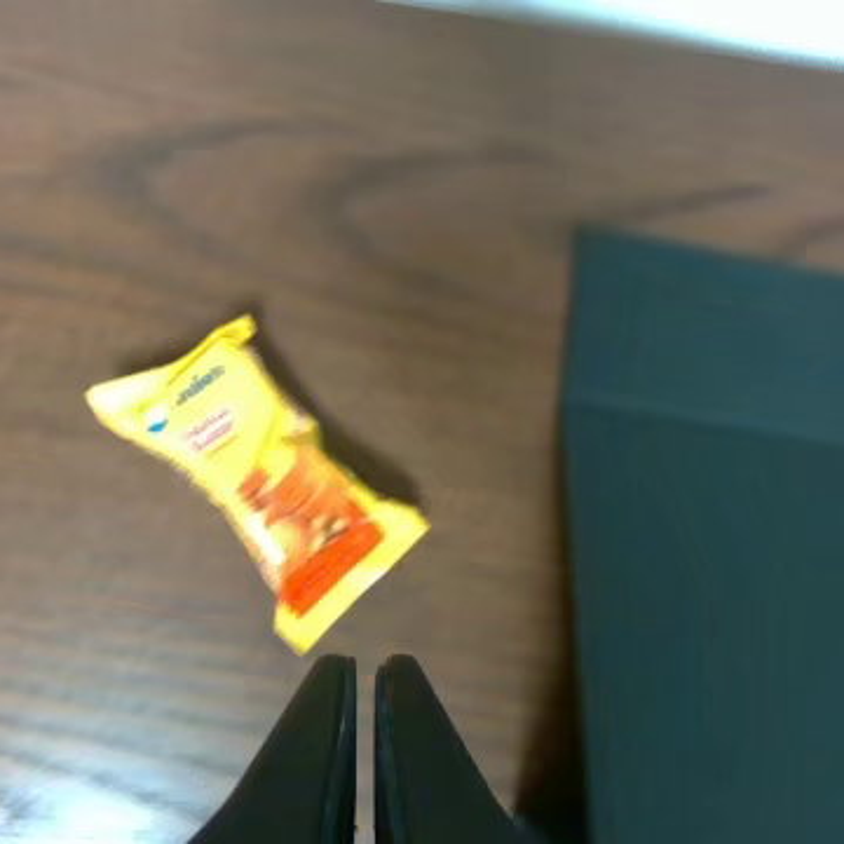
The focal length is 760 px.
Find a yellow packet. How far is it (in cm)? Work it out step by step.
Position in the image: (202, 409)
Edges: (167, 363), (363, 590)
Size in pixels = sqrt((363 - 167)^2 + (590 - 363)^2) = 300 px
Real size ≈ 11.1 cm
Depth = focal length * real size / size in pixels = 760 * 11.1 / 300 = 28.1 cm
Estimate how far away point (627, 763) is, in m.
0.238
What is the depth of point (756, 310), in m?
0.336
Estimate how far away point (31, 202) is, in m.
0.308
